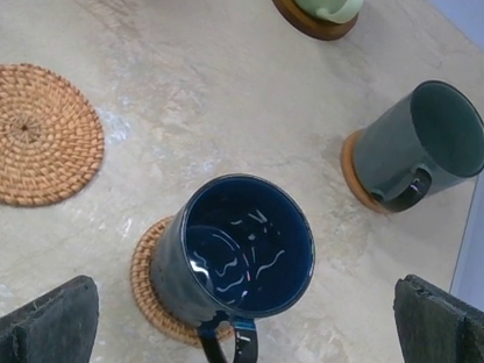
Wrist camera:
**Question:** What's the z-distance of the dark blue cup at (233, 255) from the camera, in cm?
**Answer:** 38.1

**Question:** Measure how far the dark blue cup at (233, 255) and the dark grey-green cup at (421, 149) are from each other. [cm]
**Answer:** 17.0

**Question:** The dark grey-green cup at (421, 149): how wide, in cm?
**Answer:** 8.1

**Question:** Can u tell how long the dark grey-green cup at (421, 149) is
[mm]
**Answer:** 117

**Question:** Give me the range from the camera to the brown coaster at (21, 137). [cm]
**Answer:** 34.6

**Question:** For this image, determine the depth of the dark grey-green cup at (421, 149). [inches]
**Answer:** 15.6

